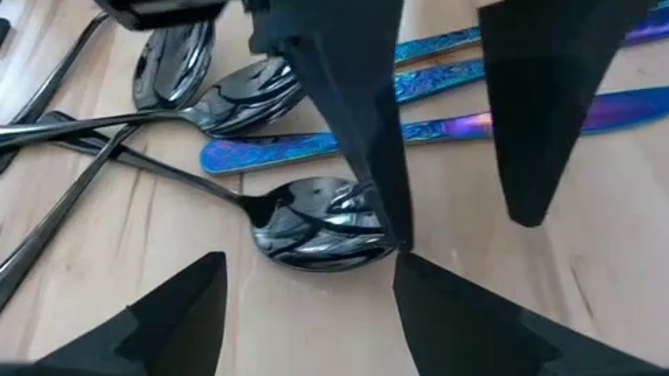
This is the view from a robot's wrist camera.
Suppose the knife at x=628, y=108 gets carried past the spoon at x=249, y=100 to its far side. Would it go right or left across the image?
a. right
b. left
b.

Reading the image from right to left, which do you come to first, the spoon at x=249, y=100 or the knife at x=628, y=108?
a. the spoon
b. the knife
b.

